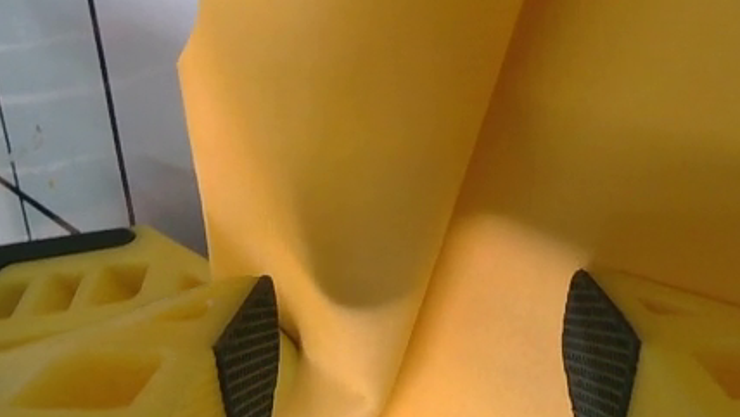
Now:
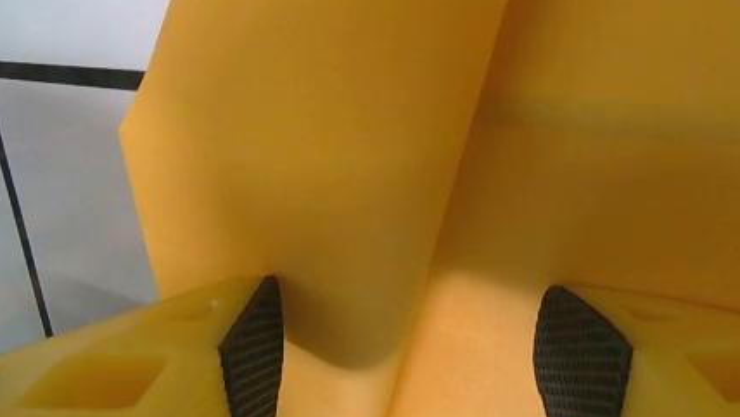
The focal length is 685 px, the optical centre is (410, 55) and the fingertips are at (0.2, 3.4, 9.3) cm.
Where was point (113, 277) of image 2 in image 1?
[186, 159]
